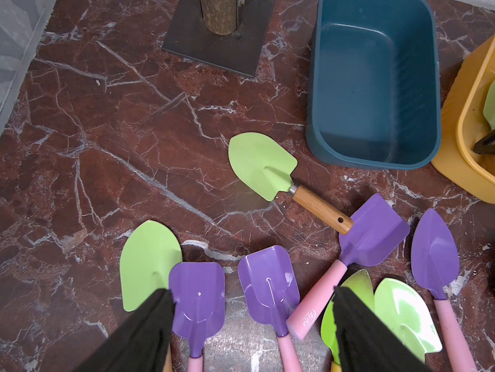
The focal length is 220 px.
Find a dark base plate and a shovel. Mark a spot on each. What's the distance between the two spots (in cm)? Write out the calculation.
Dark base plate: at (232, 52), depth ≈ 33.8 cm
Shovel: at (264, 269), depth ≈ 27.2 cm
Difference in the image plane ≈ 28.9 cm
Depth difference = 33.8 - 27.2 = 6.6 cm
Distance = √(difference in the image plane² + depth difference²) = √(28.9² + 6.6²) = 29.6 cm
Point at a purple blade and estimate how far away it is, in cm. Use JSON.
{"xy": [434, 248], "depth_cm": 30.8}
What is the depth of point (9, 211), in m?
0.280
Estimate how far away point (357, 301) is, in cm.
8.2
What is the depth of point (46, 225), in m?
0.280
